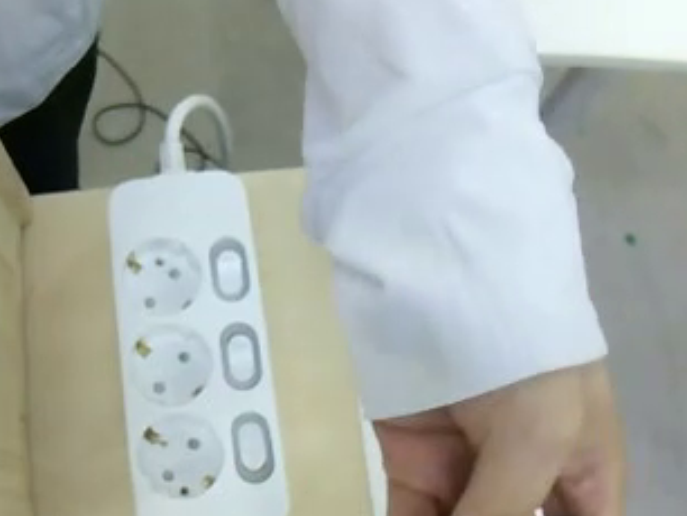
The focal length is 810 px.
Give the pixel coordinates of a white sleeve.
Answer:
(411, 117)

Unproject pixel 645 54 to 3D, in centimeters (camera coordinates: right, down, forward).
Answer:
(23.4, -15.8, 58.7)

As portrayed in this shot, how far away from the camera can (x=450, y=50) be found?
248 millimetres

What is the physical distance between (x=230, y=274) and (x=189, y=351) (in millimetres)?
41

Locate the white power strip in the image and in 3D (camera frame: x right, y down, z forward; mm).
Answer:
(198, 353), at (-65, 43, 359)

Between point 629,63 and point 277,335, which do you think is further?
point 629,63

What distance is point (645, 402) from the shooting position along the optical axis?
4.711 feet

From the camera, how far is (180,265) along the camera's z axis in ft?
1.220

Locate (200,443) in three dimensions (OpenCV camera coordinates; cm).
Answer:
(-6.2, 8.1, 34.6)

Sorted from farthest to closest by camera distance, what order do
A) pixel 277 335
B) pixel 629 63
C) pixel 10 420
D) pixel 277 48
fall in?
pixel 277 48 > pixel 629 63 > pixel 277 335 > pixel 10 420

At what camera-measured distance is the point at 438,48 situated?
0.814 ft

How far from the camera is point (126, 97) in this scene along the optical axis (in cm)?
152.2

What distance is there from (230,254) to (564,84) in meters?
0.572

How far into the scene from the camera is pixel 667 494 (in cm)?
138.7

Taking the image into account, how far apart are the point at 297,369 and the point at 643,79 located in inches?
59.39

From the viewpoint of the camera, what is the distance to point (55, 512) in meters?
0.362

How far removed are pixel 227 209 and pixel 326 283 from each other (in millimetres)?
69

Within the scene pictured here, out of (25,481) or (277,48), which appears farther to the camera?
(277,48)

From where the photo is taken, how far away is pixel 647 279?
151.5cm
